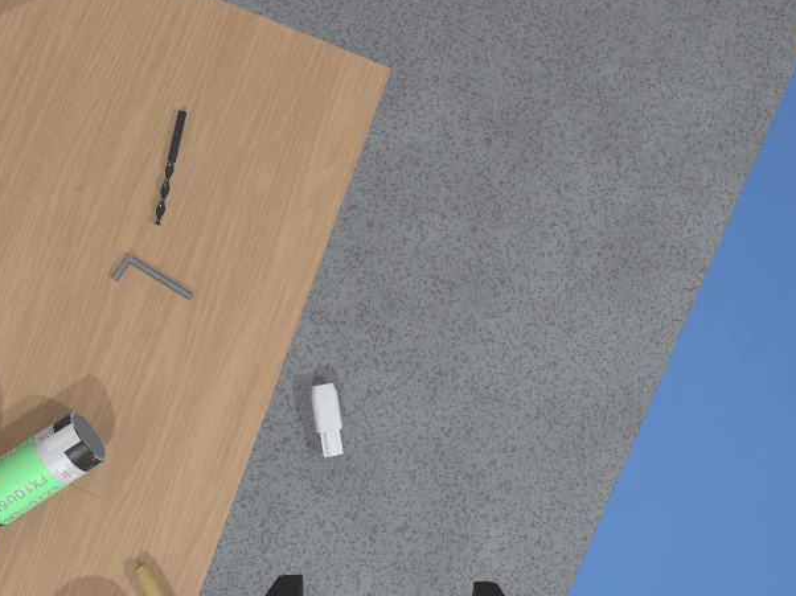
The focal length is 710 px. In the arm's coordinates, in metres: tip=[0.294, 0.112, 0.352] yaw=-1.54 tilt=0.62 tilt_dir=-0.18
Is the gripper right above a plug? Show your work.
Plug: at (327, 418)
Where the gripper would land if lowered straight down: (320, 421)
Error right in the image ≈ 0.004 m
Error up in the image ≈ 0.002 m
Image right, in the arm's axes = (cos(yaw), sin(yaw)) = (cos(-1.54), sin(-1.54)) = (0.031, -1.000)
Image up, in the arm's axes = (-sin(yaw), cos(yaw)) = (1.000, 0.031)
Move = error right × image right + error up × image up = 0.004 × (0.031, -1.000) + 0.002 × (1.000, 0.031) = (0.002, -0.004) m
Target = tip + move = (0.294, 0.112) + (0.002, -0.004) = (0.296, 0.108) m
Distance to move = √(0.002² + (-0.004)²) = 0.004 m
Lined up (within 0.02 m)? 0.004 < 0.02, so yes
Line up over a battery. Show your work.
Battery: at (40, 468)
Where the gripper would land if lowered straight down: (320, 421)
Error right in the image ≈ -0.148 m
Error up in the image ≈ -0.026 m
Image right, in the arm's axes = (cos(yaw), sin(yaw)) = (cos(-1.54), sin(-1.54)) = (0.031, -1.000)
Image up, in the arm's axes = (-sin(yaw), cos(yaw)) = (1.000, 0.031)
Move = error right × image right + error up × image up = -0.148 × (0.031, -1.000) + (-0.026) × (1.000, 0.031) = (-0.031, 0.147) m
Target = tip + move = (0.294, 0.112) + (-0.031, 0.147) = (0.263, 0.259) m
Distance to move = √((-0.031)² + 0.147²) = 0.150 m
Lined up already (within 0.02 m)? 0.150 ≥ 0.02, so no
